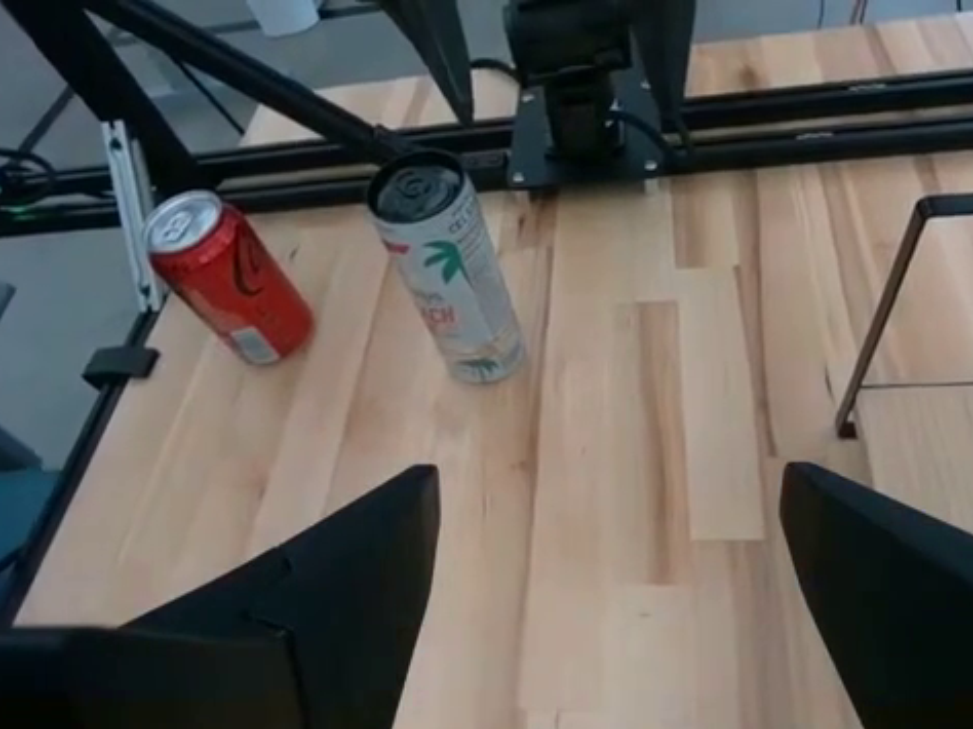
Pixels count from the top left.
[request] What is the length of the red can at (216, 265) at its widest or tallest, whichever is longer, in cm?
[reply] 13.1
